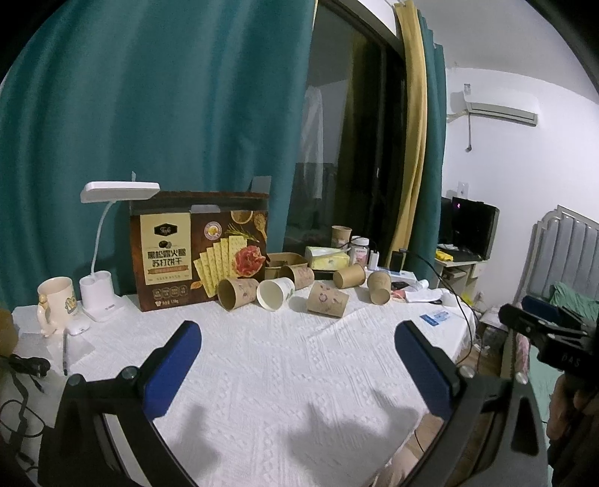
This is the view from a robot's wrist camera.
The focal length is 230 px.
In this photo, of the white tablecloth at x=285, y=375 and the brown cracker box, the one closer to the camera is the white tablecloth.
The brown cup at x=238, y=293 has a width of 65 millimeters.
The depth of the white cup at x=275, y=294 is 529 millimeters.
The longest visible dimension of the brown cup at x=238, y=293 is 101 millimeters.
